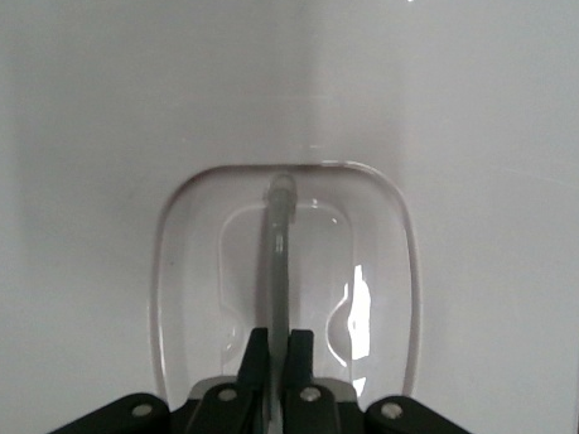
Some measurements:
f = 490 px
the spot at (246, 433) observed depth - 0.11 metres.
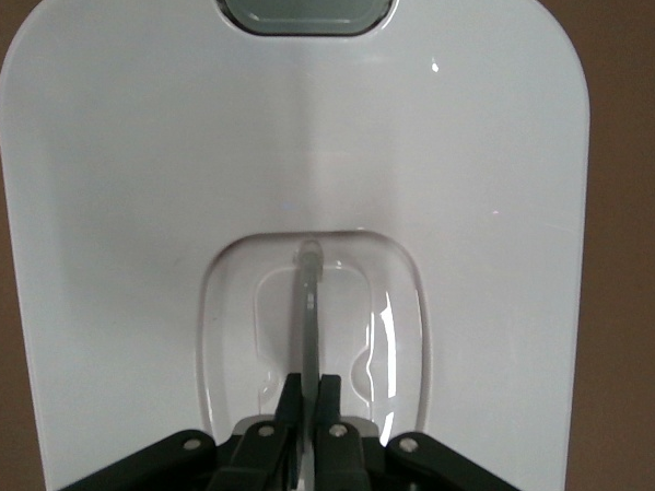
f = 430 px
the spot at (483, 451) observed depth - 0.19 metres.
